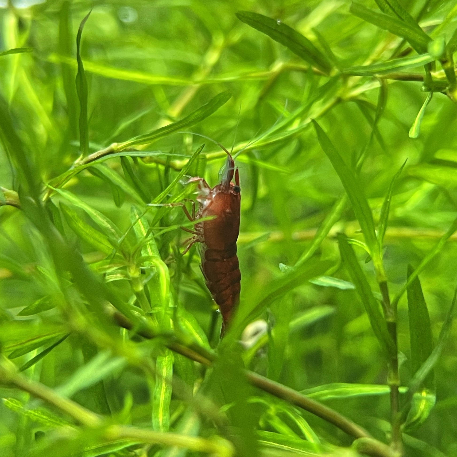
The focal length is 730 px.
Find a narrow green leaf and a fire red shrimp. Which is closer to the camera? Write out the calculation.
Narrow green leaf: at (83, 93), depth ~ 8.1 cm
Fire red shrimp: at (220, 239), depth ~ 10.1 cm
Comparison: 8.1 < 10.1
Closer: narrow green leaf
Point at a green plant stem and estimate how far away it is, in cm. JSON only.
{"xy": [263, 384], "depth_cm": 7.3}
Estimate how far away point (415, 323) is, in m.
0.080
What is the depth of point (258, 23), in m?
0.085
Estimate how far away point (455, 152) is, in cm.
11.1
